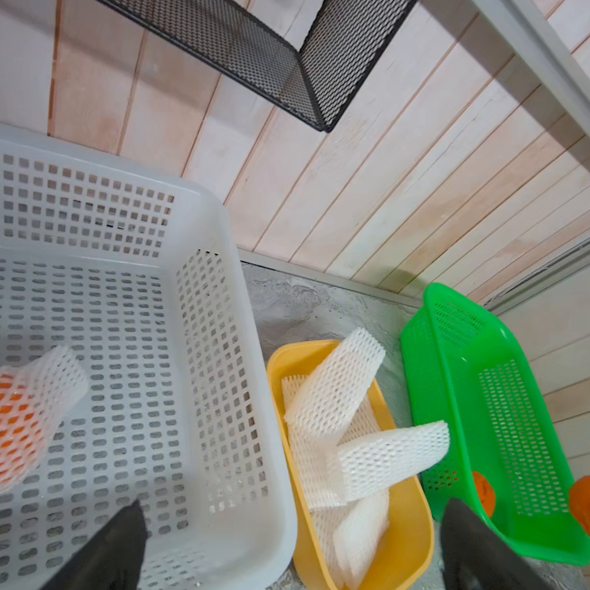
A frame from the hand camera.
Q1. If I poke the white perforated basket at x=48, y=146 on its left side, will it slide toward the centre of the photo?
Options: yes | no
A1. yes

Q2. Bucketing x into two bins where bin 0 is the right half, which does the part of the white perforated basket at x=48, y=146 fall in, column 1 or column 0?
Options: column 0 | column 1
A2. column 1

